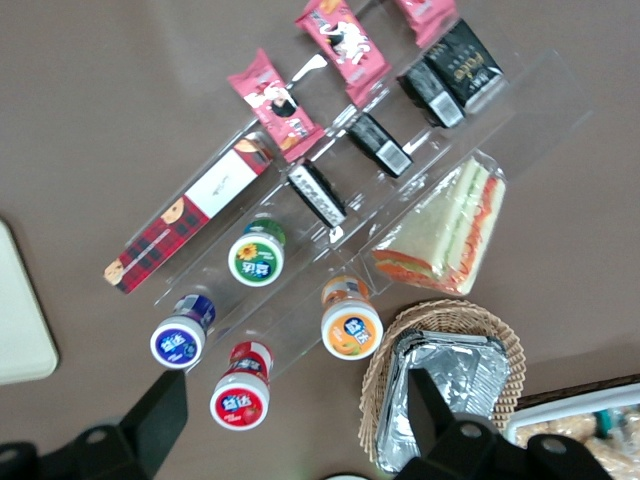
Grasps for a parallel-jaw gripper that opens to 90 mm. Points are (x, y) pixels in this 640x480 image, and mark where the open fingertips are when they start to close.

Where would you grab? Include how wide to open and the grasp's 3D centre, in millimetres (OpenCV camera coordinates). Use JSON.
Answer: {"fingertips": [[207, 379], [279, 395]], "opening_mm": 75, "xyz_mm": [-83, 151, 393]}

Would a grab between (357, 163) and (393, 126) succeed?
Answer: Yes

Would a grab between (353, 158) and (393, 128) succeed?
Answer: Yes

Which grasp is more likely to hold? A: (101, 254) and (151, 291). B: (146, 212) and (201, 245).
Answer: B

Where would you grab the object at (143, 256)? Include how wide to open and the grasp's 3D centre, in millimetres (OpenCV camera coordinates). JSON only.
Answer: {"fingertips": [[171, 196], [208, 233]], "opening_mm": 61, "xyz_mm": [-161, -30, 462]}

